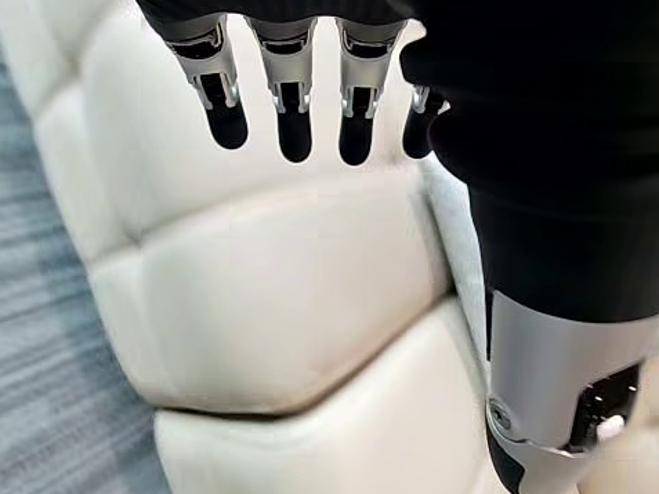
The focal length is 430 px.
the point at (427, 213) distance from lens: 554mm.
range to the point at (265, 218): 379mm.
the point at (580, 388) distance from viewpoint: 70mm.
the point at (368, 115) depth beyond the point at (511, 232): 109mm.
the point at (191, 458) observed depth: 465mm.
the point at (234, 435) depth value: 420mm.
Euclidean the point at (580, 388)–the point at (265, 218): 328mm.
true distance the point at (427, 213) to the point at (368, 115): 400mm.
